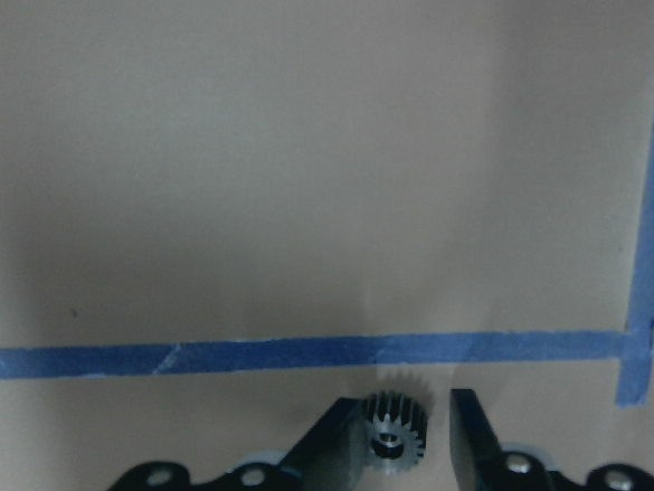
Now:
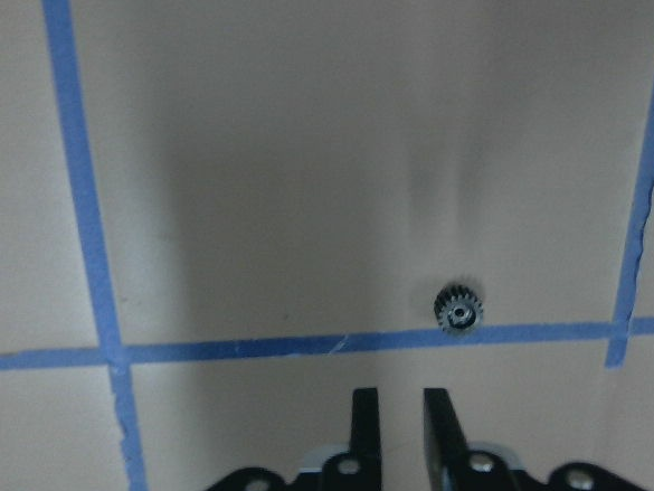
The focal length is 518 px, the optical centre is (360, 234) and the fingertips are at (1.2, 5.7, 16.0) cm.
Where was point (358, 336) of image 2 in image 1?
[197, 347]
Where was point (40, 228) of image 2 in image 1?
out of view
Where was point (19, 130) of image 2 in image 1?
out of view
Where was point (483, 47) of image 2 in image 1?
out of view
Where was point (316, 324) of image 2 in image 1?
[127, 329]
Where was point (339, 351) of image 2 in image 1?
[169, 371]
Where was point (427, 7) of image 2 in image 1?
out of view
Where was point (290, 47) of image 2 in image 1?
out of view
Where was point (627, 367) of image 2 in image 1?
[653, 405]
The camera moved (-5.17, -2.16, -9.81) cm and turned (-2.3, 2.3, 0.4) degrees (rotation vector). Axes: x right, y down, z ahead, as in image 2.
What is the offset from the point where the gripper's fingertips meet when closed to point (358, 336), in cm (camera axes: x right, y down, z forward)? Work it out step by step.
Match in image 1: (197, 347)
Lens distortion: small
With the camera's turn undone = (197, 347) rotated by (2.3, -2.3, -0.4) degrees = (176, 328)
Shift in x = 176 - 358 = -182 px
Pixels from centre = 176 - 360 = -184 px
Depth = (focal length · move right - pixels from centre · move ahead) / shift = (518 · (-5.17) - (-184) · (-9.81)) / (-182) = (-2678.06 - 1805.04) / (-182) = -4483.1 / (-182) = 24.6 cm
Right of the camera = (x - centre x) · depth / focal length = (358 - 360) · 24.6 / 518 = -0.1 cm
Down from the camera = (y - centre y) · depth / focal length = (336 - 234) · 24.6 / 518 = 4.8 cm
From the fingertips = (right, down, depth) - fingertips = (-0.1, 4.8, 24.6) - (1.2, 5.7, 16.0) = (-1.3, -0.9, 8.6) cm
Would the fingertips close on that exact spot? no
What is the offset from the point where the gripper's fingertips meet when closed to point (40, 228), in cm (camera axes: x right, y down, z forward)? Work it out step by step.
Match in image 1: out of view, so can't triangulate
Estimated depth ≈ 22.0 cm
Right of the camera = (x - centre x) · depth / focal length = (40 - 360) · 22.0 / 518 = -13.6 cm
Down from the camera = (y - centre y) · depth / focal length = (228 - 234) · 22.0 / 518 = -0.3 cm
From the fingertips = (right, down, depth) - fingertips = (-13.6, -0.3, 22.0) - (1.2, 5.7, 16.0) = (-14.8, -6.0, 6.0) cm
Would the fingertips close on that exact spot? no
